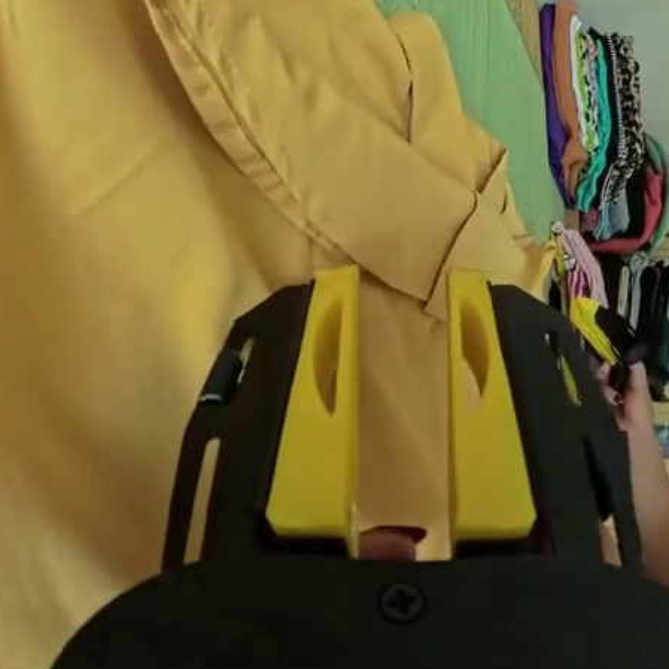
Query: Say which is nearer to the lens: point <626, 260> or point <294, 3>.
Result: point <294, 3>
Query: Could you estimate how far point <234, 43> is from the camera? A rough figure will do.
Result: 6 inches
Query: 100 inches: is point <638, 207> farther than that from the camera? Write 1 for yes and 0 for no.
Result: 0
